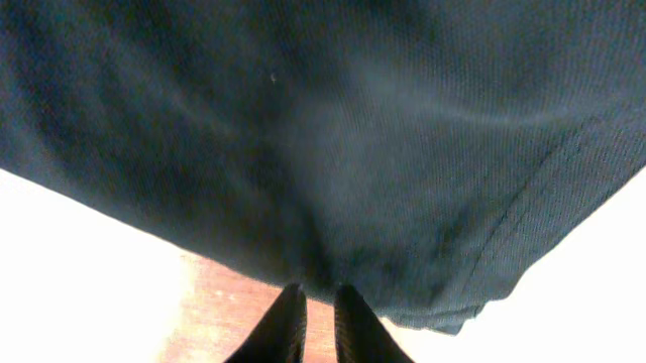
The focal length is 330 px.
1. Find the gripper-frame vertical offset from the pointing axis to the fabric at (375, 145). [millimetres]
Shift 42mm up to line up.
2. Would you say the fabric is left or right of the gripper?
Right for the fabric.
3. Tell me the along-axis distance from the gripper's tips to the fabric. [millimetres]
Close to 14mm.
